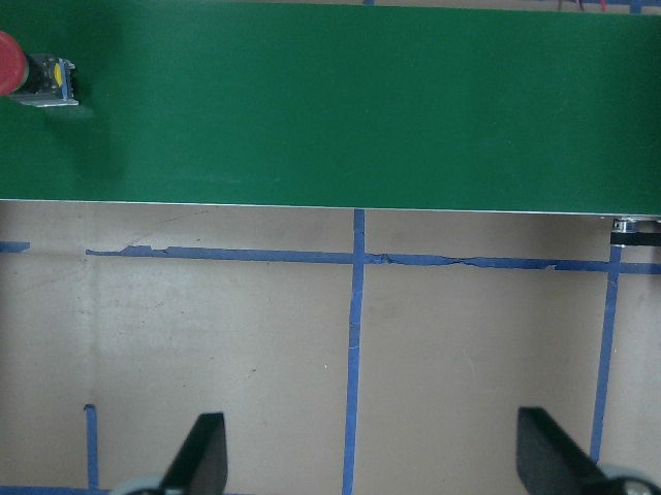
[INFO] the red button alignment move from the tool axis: Left by 0.214m and up by 0.161m
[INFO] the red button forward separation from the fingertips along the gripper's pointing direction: 0.159m
